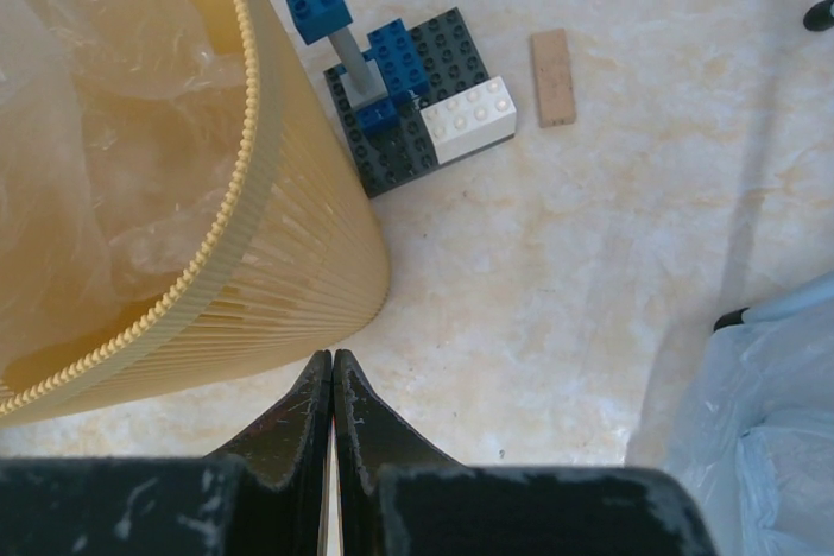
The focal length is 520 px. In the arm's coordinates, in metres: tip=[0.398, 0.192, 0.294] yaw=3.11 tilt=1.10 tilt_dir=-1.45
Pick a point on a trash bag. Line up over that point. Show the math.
Trash bag: at (757, 457)
Where the gripper would land: (435, 384)
Gap right in the picture ≈ 0.196 m
Gap up in the picture ≈ -0.046 m
Picture right, in the arm's axes = (cos(yaw), sin(yaw)) = (cos(3.11), sin(3.11)) = (-1.000, 0.032)
Picture up, in the arm's axes = (-sin(yaw), cos(yaw)) = (-0.032, -1.000)
Move = gap right · picture right + gap up · picture up = 0.196 · (-1.000, 0.032) + (-0.046) · (-0.032, -1.000) = (-0.195, 0.052) m
Goal = tip + move = (0.398, 0.192) + (-0.195, 0.052) = (0.203, 0.244) m
Distance to move = √((-0.195)² + 0.052²) = 0.202 m
Already lined up (within 0.02 m)? 0.202 ≥ 0.02, so no
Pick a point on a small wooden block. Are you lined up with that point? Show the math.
Small wooden block: at (551, 58)
Where the gripper would land: (435, 384)
Gap right in the picture ≈ 0.104 m
Gap up in the picture ≈ 0.254 m
Picture right, in the arm's axes = (cos(yaw), sin(yaw)) = (cos(3.11), sin(3.11)) = (-1.000, 0.032)
Picture up, in the arm's axes = (-sin(yaw), cos(yaw)) = (-0.032, -1.000)
Move = gap right · picture right + gap up · picture up = 0.104 · (-1.000, 0.032) + 0.254 · (-0.032, -1.000) = (-0.112, -0.251) m
Goal = tip + move = (0.398, 0.192) + (-0.112, -0.251) = (0.286, -0.059) m
Distance to move = √((-0.112)² + (-0.251)²) = 0.275 m
Lined up (within 0.02 m)? 0.275 ≥ 0.02, so no
